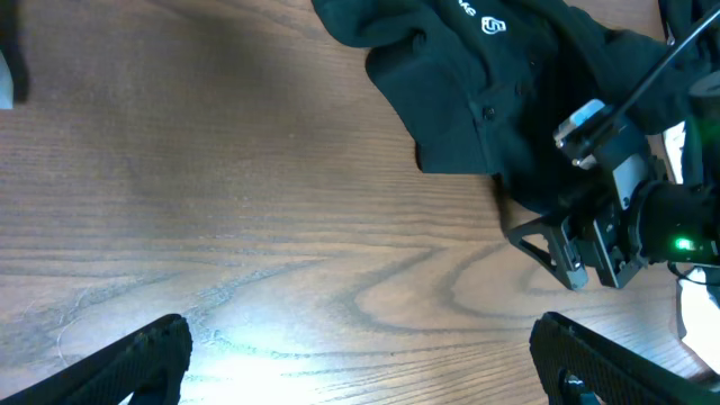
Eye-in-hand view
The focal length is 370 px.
the black garment @ (484, 90) distance (gripper tips) (centimeters): 28.6
